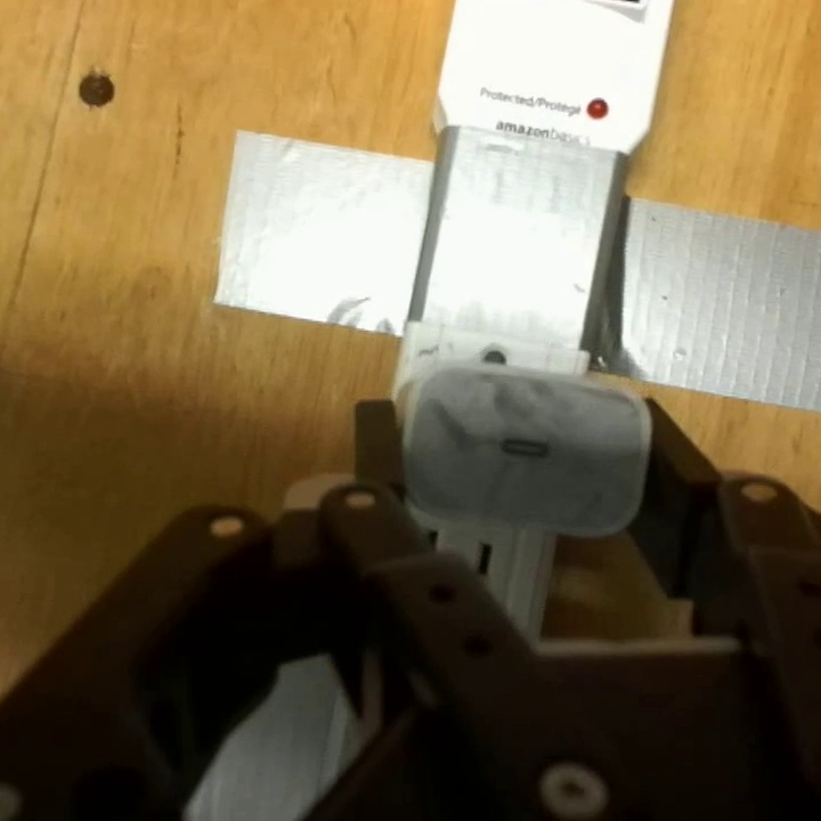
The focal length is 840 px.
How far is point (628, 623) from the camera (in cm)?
21.6
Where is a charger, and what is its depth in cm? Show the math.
Position in the image: (527, 461)
Edges: (401, 441), (649, 457)
Size in the image = sqrt((649 - 401)^2 + (457 - 441)^2) = 249 px
Actual size ≈ 4.5 cm
Distance from the camera = focal length * actual size / size in the image = 840 * 4.5 / 249 = 15.2 cm
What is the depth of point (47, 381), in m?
0.23
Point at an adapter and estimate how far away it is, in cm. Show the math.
Position in the image: (555, 67)
Edges: (445, 52), (659, 79)
Size in the image = sqrt((659 - 445)^2 + (79 - 52)^2) = 216 px
Actual size ≈ 5.1 cm
Distance from the camera = focal length * actual size / size in the image = 840 * 5.1 / 216 = 19.8 cm
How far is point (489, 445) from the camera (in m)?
0.15
